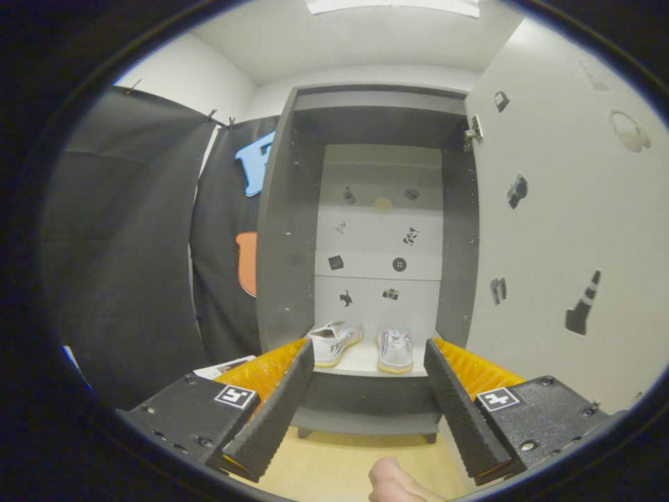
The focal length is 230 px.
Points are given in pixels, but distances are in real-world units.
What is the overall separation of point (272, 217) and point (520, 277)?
380mm

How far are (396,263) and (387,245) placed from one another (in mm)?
61

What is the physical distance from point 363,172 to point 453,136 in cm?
27.9

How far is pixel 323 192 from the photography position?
2.101 ft

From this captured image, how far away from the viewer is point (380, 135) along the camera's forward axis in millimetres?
539

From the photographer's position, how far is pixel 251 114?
121.5cm

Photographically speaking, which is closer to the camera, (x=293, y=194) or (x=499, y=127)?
(x=499, y=127)

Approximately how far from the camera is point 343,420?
1.245 feet

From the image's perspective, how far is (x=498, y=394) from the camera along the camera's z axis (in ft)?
0.18

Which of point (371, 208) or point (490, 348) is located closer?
point (490, 348)

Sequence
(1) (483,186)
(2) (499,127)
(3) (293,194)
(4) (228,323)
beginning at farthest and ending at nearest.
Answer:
(4) (228,323) > (3) (293,194) > (1) (483,186) > (2) (499,127)

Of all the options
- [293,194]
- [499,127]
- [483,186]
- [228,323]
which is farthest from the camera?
[228,323]

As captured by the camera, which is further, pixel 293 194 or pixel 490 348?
pixel 293 194

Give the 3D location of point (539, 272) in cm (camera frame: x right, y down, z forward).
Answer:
(20.3, 2.3, 16.0)

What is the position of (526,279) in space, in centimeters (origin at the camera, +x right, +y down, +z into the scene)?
(20.7, 3.4, 18.3)

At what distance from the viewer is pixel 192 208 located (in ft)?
3.13

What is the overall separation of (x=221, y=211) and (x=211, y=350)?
75.9 cm

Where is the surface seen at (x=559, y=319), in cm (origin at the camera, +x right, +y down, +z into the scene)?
(19.4, 6.9, 11.7)

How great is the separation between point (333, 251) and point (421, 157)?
16.15 inches

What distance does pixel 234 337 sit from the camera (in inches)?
34.91

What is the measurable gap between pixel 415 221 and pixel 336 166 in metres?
0.30

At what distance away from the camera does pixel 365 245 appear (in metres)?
0.61

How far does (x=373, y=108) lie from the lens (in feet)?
1.23
